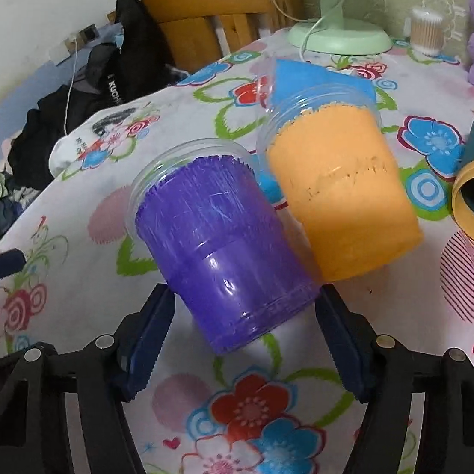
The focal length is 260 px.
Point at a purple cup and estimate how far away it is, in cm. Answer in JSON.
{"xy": [207, 223], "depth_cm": 9.7}
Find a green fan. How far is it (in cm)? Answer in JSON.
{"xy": [356, 36], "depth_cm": 28.8}
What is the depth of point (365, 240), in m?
0.104
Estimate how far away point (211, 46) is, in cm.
65.0
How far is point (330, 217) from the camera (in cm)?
11.0
